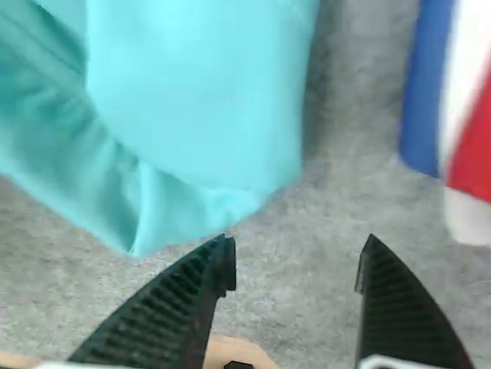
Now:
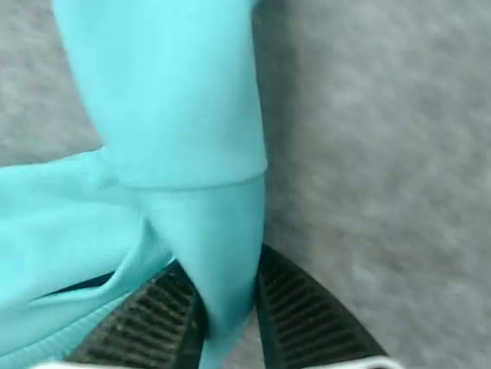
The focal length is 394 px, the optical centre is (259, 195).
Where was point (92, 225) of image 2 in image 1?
out of view
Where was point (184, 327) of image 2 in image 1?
on the gripper
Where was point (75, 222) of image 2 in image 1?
out of view
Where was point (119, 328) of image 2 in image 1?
on the gripper
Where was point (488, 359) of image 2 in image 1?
out of view
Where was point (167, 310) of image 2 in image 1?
on the gripper
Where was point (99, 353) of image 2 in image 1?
on the gripper
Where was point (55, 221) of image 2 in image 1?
out of view
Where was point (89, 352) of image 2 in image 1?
on the gripper
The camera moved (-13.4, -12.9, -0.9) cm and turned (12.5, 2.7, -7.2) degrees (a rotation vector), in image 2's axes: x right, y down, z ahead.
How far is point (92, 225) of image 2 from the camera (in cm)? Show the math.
Same point in image 1: out of view, so can't triangulate
Estimated depth ≈ 12.7 cm
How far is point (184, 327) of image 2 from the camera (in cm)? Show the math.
Same point in image 1: it moves with the camera, so can't triangulate
Estimated depth ≈ 9.3 cm
